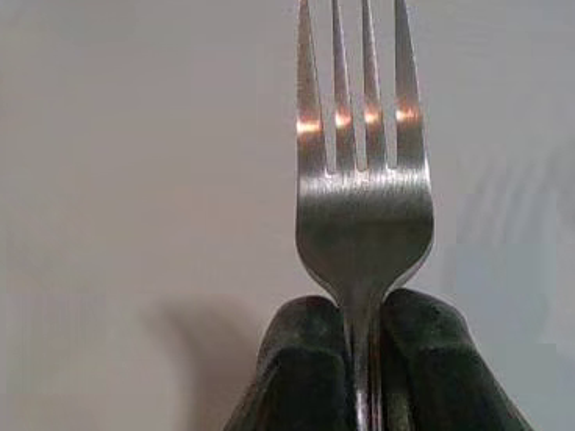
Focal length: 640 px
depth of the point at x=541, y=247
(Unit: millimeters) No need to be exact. 165
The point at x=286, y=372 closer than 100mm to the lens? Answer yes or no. yes
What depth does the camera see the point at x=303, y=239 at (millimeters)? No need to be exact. 112
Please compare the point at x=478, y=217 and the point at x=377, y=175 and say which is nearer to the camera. point at x=377, y=175
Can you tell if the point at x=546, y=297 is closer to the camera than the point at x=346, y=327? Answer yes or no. no
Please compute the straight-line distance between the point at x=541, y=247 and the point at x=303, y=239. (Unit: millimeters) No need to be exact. 84
